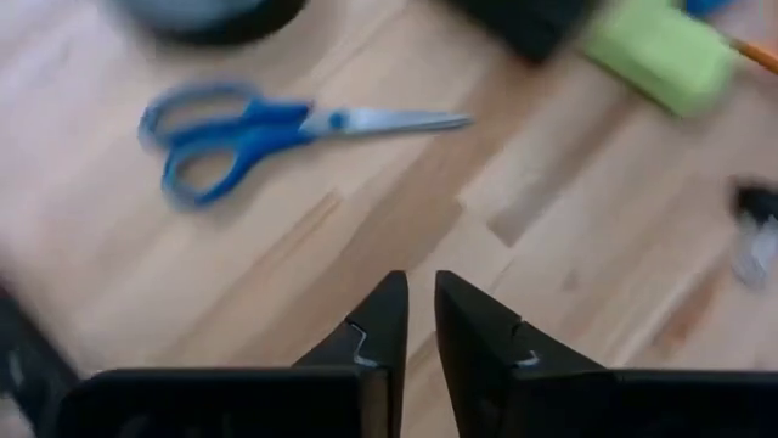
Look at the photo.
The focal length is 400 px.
Input: gripper pushed 40 cm where it points... still short of the scissors?
Output: No
Input: left or right for the scissors
Output: left
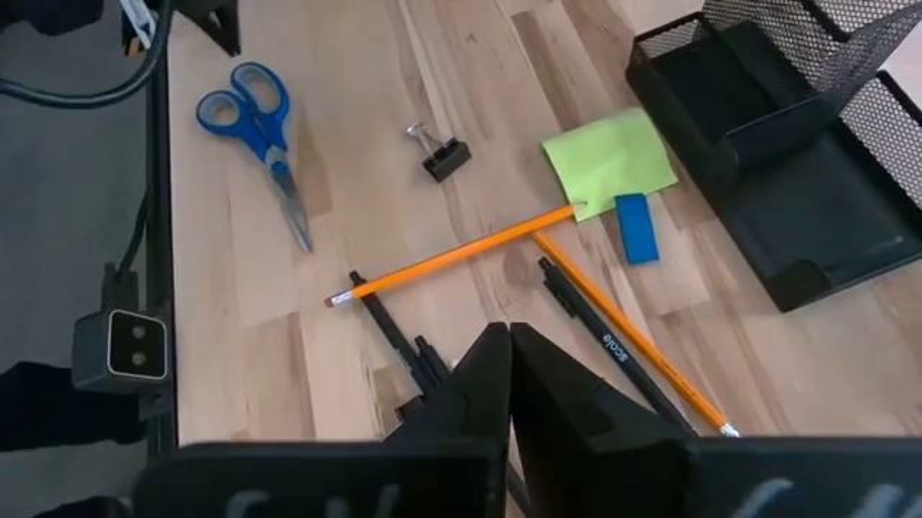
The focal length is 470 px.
Input: gripper pushed 40 cm where it points... still short of the small blue block?
Output: No
Input: left or right for the orange pencil seen at (641, 343)
Output: right
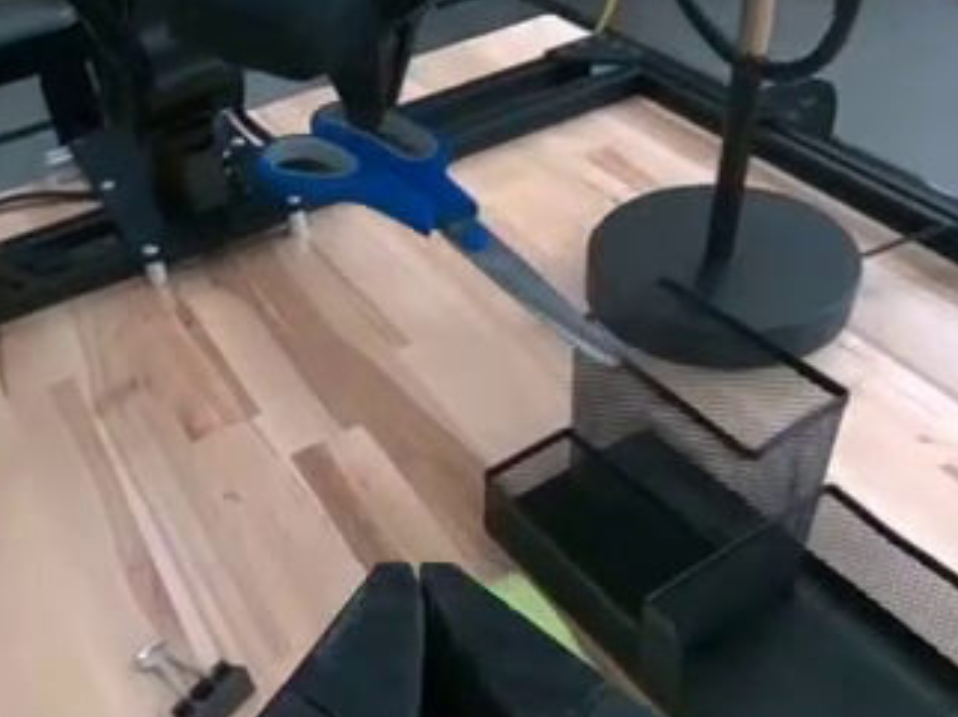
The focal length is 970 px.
Input: gripper pushed 60 cm where it points... still short of the black clip?
Output: No
Input: left or right for the organizer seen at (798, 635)
Output: right
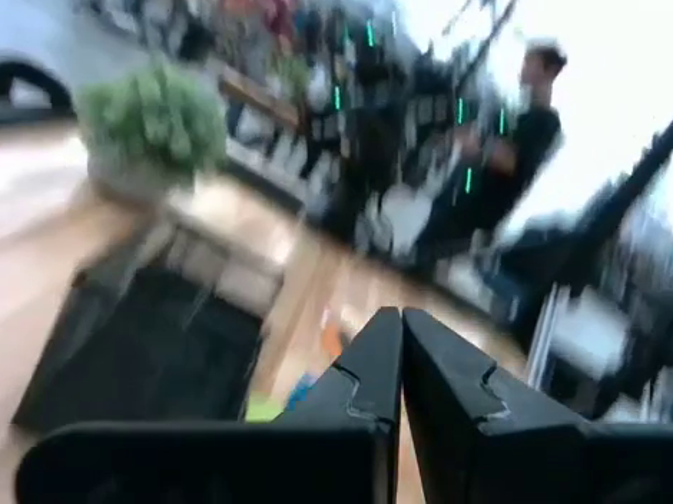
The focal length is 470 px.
Input: gripper pushed 15 cm where it points... still short of the plant seen at (152, 116)?
Output: Yes
Input: left or right for the plant seen at (152, 116)
Output: left
